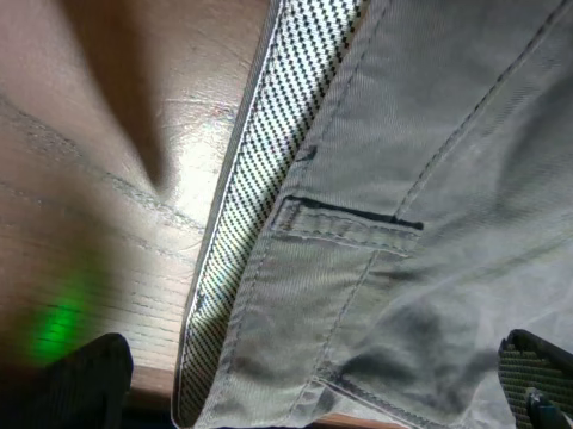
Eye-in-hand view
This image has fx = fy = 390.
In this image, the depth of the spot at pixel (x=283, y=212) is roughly 4 inches.
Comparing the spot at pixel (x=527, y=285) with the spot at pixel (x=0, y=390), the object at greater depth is the spot at pixel (x=0, y=390).
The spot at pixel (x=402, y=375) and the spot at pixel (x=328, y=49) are 6 inches apart.
